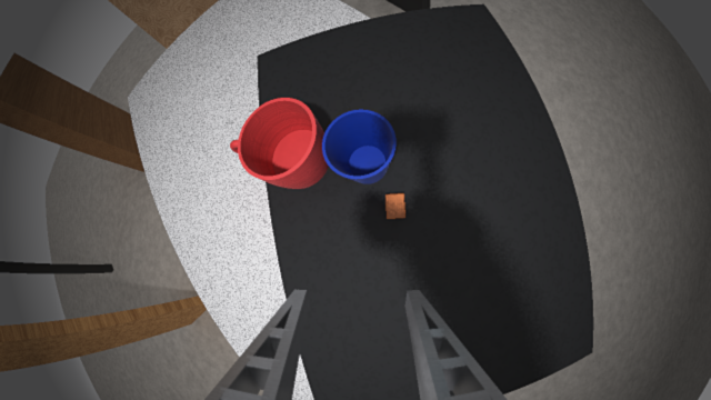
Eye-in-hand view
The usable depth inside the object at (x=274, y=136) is 7.4 centimeters.
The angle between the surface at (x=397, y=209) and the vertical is 90 degrees.
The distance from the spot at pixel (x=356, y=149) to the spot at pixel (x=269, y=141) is 11.6 centimeters.
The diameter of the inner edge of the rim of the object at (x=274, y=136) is 8.8 centimeters.
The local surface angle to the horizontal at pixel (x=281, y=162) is 0 degrees.
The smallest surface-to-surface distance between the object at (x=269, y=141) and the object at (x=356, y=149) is 0.6 centimeters.
